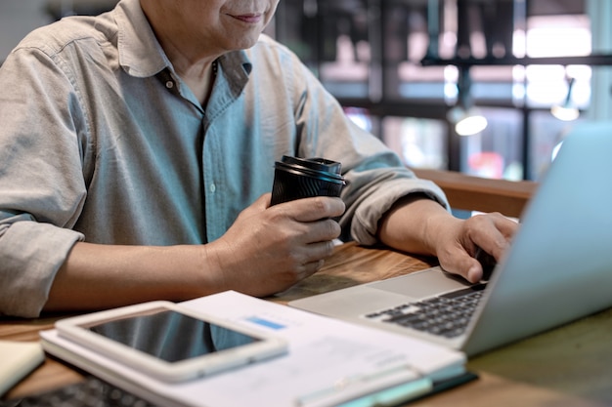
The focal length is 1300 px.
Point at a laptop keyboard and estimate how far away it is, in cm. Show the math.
Position in the image: (436, 312)
Edge pixels: (367, 317), (477, 305)
Apparent size = sqrt((477 - 367)^2 + (317 - 305)^2) = 111 px
True size: about 12.1 cm
Distance = focal length * true size / apparent size = 1300 * 12.1 / 111 = 141.7 cm
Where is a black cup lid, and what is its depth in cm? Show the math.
Position in the image: (314, 164)
Edge pixels: (281, 159), (341, 168)
Apparent size = sqrt((341 - 281)^2 + (168 - 159)^2) = 61 px
True size: about 7.4 cm
Distance = focal length * true size / apparent size = 1300 * 7.4 / 61 = 157.7 cm
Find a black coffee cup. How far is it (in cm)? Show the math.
Position in the image: (305, 179)
Edge pixels: (274, 182), (343, 177)
Apparent size = sqrt((343 - 274)^2 + (182 - 177)^2) = 69 px
True size: about 8.5 cm
Distance = focal length * true size / apparent size = 1300 * 8.5 / 69 = 160.1 cm
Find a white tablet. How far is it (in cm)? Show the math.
Position in the image: (169, 341)
Edge pixels: (56, 327), (284, 350)
Apparent size = sqrt((284 - 56)^2 + (350 - 327)^2) = 229 px
True size: about 22.8 cm
Distance = focal length * true size / apparent size = 1300 * 22.8 / 229 = 129.4 cm
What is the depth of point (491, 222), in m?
1.676
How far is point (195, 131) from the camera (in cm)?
190.5
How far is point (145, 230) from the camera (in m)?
1.841
